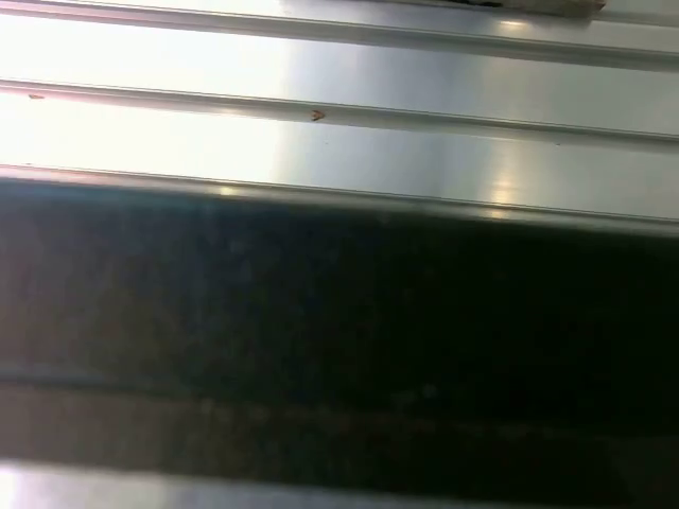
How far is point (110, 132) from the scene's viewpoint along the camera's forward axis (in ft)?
0.65

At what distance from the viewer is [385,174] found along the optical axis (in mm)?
198

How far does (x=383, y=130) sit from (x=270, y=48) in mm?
67

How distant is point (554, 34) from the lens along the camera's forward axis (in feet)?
0.66

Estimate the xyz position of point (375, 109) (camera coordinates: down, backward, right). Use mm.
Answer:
(-71, -200, 18)

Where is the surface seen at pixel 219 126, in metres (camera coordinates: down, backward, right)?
(-0.063, -0.199, -0.056)

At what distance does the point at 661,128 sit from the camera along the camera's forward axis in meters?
0.20

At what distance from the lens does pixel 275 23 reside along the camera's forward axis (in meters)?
0.20

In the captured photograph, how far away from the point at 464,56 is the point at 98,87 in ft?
0.57

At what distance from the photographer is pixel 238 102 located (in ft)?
0.66

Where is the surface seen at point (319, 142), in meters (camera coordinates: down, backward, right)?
(-0.055, -0.199, -0.008)

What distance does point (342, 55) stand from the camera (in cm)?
20.0

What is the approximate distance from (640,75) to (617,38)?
0.02 metres

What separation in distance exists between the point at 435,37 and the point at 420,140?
50mm

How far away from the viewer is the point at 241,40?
0.20 m

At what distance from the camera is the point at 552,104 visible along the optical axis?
200mm

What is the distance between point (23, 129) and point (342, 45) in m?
0.15

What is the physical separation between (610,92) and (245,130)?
0.18 meters
